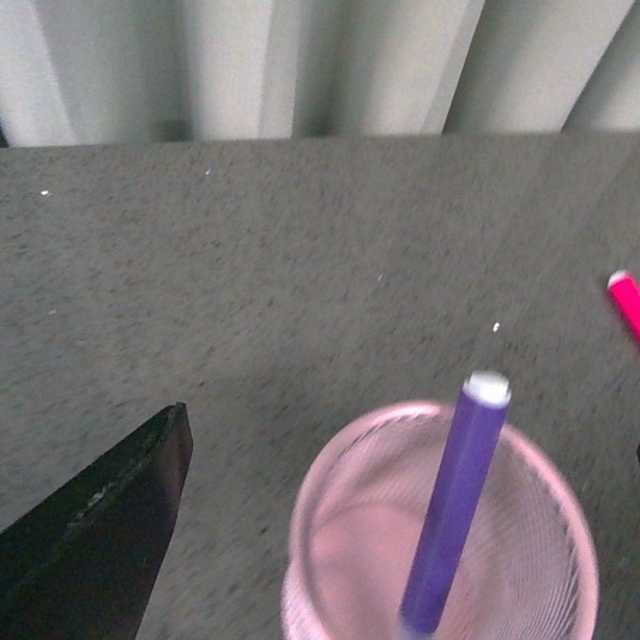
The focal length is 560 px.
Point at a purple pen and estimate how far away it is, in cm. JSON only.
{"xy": [480, 413], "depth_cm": 16.3}
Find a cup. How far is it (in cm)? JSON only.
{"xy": [354, 556], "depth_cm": 23.9}
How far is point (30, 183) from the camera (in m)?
0.352
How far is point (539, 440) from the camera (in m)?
0.307
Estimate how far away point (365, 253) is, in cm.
37.2
